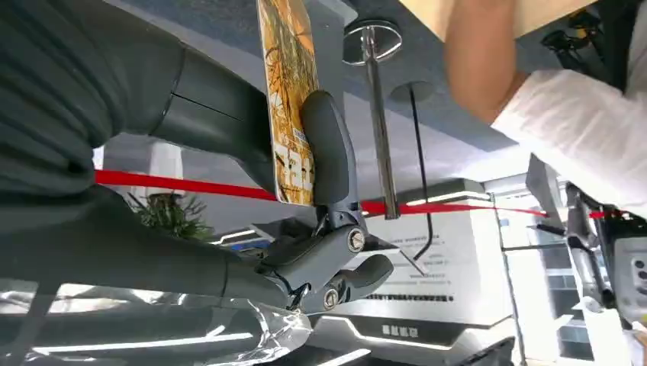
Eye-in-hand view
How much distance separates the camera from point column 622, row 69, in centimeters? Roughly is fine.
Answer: About 59 centimeters
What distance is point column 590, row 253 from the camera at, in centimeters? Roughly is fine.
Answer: About 159 centimeters
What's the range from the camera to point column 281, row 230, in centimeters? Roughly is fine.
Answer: About 119 centimeters
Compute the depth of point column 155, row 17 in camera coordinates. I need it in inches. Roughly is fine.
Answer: About 57 inches
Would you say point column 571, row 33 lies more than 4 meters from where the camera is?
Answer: Nope
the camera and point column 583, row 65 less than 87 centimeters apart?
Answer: Nope
